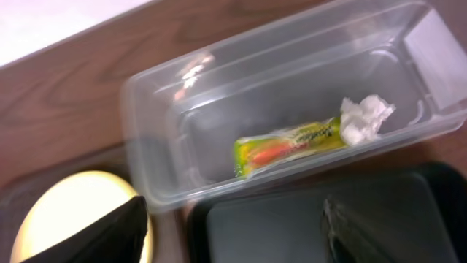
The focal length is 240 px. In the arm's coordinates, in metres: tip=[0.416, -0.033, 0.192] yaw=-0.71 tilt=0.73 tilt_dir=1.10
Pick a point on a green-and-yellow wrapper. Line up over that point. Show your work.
Green-and-yellow wrapper: pixel (263, 150)
Going straight down, the gripper lands at: (266, 204)
Gap right in the picture ~ 0.002 m
Gap up in the picture ~ 0.057 m
Picture right, in the arm's axes = (cos(yaw), sin(yaw)) = (cos(-0.71), sin(-0.71)) = (0.758, -0.652)
Picture up, in the arm's axes = (-sin(yaw), cos(yaw)) = (0.652, 0.758)
Move = gap right * picture right + gap up * picture up = 0.002 * (0.758, -0.652) + 0.057 * (0.652, 0.758) = (0.039, 0.042) m
Target = tip + move = (0.416, -0.033) + (0.039, 0.042) = (0.455, 0.009) m
Distance to move = sqrt(0.039**2 + 0.042**2) = 0.057 m
Lined up before the move (within 0.02 m)? 0.057 >= 0.02, so no
